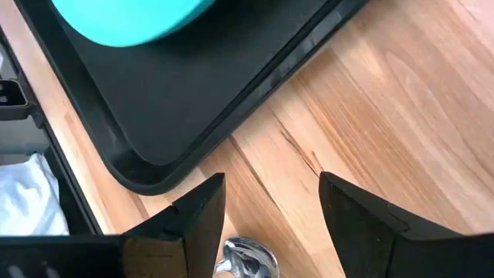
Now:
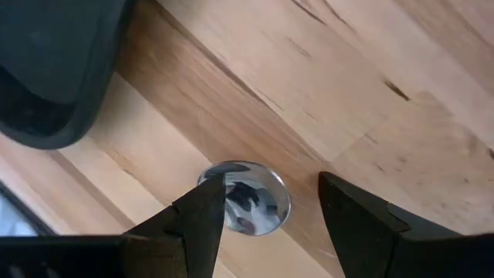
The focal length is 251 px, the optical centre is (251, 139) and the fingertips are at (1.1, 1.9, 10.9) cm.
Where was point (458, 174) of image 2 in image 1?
out of view
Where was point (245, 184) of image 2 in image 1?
[254, 258]
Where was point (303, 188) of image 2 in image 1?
[291, 268]
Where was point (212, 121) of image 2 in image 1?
[243, 206]
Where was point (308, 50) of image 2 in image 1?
[307, 187]
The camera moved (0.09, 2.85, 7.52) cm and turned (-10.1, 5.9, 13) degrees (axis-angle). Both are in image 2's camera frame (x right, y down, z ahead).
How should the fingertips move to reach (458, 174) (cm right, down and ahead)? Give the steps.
In image 1: out of view, so can't triangulate
Estimated depth ~ 9.2 cm
Right of the camera = (x - centre x) * depth / focal length = (458 - 251) * 9.2 / 251 = 7.6 cm
Down from the camera = (y - centre y) * depth / focal length = (174 - 139) * 9.2 / 251 = 1.3 cm
Offset = (right, down, depth) - fingertips = (7.6, 1.3, 9.2) - (1.1, 1.9, 10.9) = (6.5, -0.6, -1.7) cm
Between the fingers? no
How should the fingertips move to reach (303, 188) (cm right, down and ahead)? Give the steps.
In image 1: (291, 268)
Lens distortion: small
Corrected for the turn = (291, 268) rotated by (10.1, -5.9, -13) degrees = (284, 207)
Parallax in x = 284 - 303 = -19 px
Pixels from centre = 284 - 251 = 33 px
Depth = (focal length * move right - pixels from centre * move ahead) / parallax = (251 * 0.09 - 33 * 7.52) / (-19) = (22.59 - 248.16) / (-19) = -225.57 / (-19) = 11.9 cm
Right of the camera = (x - centre x) * depth / focal length = (303 - 251) * 11.9 / 251 = 2.5 cm
Down from the camera = (y - centre y) * depth / focal length = (188 - 139) * 11.9 / 251 = 2.3 cm
Offset = (right, down, depth) - fingertips = (2.5, 2.3, 11.9) - (1.1, 1.9, 10.9) = (1.4, 0.4, 1.0) cm
Between the fingers? maybe
